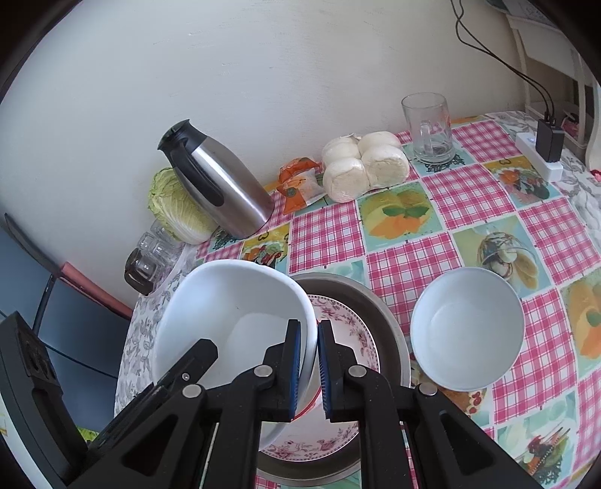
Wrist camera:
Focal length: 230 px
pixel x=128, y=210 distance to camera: 0.64 m.
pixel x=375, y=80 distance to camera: 0.37 m.
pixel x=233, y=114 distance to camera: 0.44 m.
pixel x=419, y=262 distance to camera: 0.27 m.
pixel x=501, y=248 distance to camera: 0.21 m.
